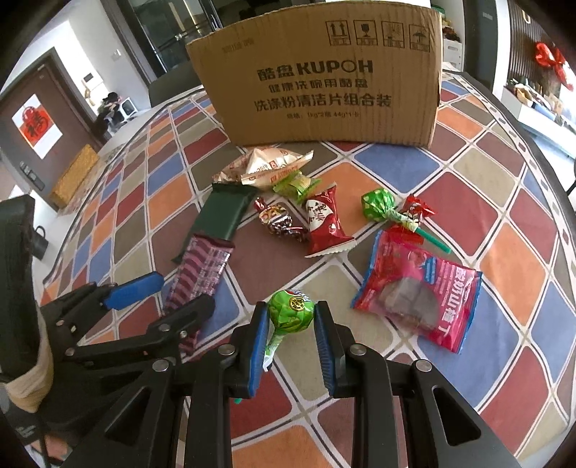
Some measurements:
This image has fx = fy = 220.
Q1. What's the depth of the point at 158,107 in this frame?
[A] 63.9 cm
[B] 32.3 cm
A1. [A] 63.9 cm

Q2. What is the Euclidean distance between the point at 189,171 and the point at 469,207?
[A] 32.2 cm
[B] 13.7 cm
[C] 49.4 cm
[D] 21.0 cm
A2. [A] 32.2 cm

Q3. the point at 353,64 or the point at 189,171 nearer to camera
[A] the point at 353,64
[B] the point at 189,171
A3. [A] the point at 353,64

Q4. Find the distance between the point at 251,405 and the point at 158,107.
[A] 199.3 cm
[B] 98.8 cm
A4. [B] 98.8 cm

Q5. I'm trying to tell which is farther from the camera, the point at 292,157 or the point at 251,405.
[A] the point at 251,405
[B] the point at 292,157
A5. [B] the point at 292,157

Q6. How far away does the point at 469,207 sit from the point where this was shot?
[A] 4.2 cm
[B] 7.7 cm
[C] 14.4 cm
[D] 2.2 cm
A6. [C] 14.4 cm

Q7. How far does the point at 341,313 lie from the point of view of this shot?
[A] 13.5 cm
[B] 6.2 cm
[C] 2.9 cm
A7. [A] 13.5 cm

